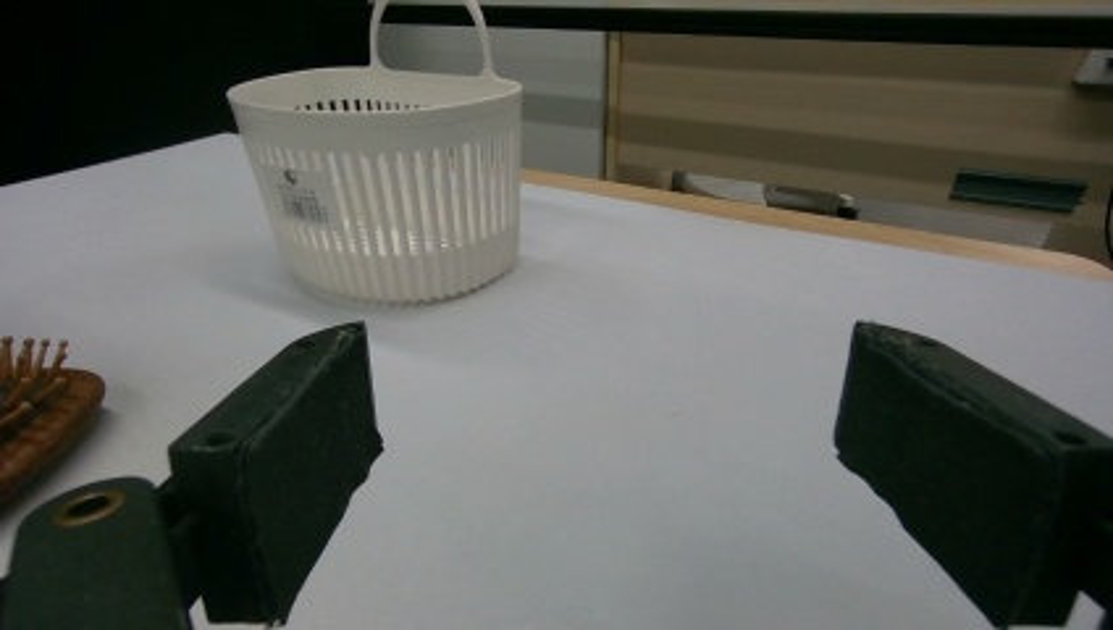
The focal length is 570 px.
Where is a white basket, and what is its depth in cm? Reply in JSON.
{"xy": [384, 148], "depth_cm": 25.3}
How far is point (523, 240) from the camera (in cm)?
37.8
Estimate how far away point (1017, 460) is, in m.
0.066
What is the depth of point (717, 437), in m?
0.214
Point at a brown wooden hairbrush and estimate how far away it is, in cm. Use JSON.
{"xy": [51, 395], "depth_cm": 20.9}
